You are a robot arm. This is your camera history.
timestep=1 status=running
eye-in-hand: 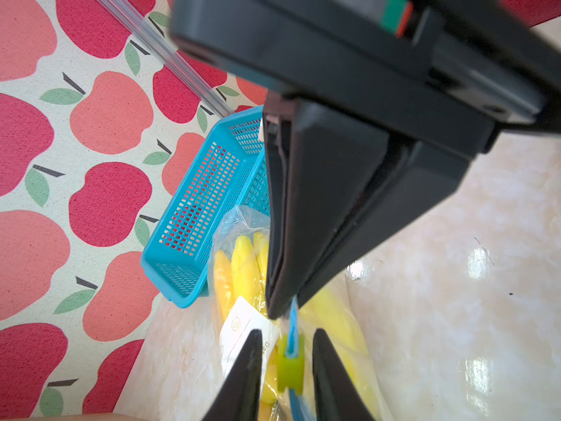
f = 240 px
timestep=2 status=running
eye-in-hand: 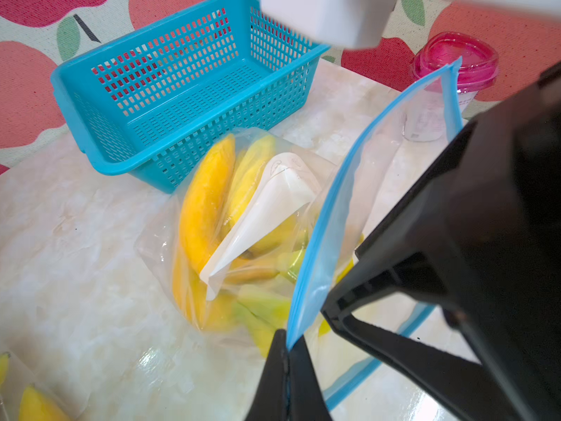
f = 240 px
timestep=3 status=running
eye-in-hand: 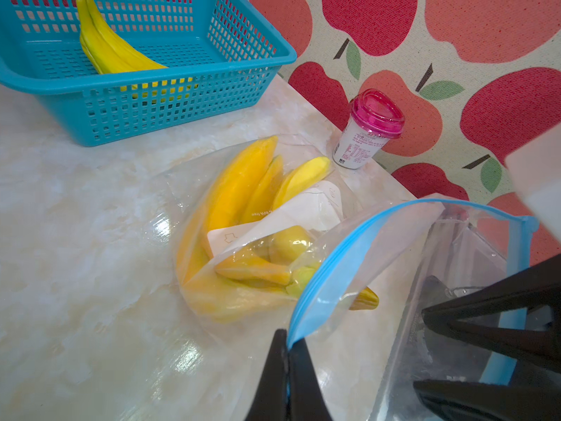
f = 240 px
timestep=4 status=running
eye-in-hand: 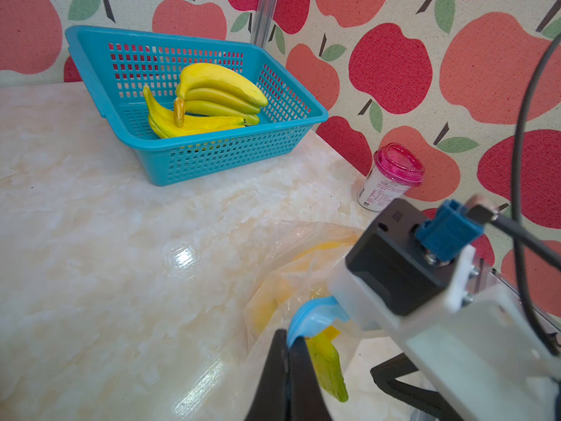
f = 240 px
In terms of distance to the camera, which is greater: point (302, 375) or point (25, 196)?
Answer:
Point (25, 196)
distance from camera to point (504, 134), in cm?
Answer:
40.6 centimetres
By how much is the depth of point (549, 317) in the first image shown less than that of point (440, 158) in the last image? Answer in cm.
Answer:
30.7 centimetres
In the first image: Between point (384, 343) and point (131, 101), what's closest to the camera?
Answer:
Point (384, 343)
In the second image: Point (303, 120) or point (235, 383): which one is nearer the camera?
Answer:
Point (235, 383)
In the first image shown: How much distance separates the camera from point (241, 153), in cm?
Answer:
60.7 centimetres
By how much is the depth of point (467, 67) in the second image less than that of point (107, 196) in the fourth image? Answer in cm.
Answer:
6.4 centimetres
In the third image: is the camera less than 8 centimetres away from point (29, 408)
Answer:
No
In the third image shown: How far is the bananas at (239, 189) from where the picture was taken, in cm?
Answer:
25.0 centimetres
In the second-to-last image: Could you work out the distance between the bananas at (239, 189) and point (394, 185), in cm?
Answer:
35.4 centimetres
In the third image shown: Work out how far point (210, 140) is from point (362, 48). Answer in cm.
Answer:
35.1 centimetres
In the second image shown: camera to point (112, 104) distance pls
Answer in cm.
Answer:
41.0 centimetres
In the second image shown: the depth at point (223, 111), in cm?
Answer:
27.8 centimetres
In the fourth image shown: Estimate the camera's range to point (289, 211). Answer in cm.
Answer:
41.5 centimetres
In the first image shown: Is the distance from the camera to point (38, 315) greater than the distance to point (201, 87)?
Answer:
No
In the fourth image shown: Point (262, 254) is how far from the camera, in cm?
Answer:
34.8 centimetres
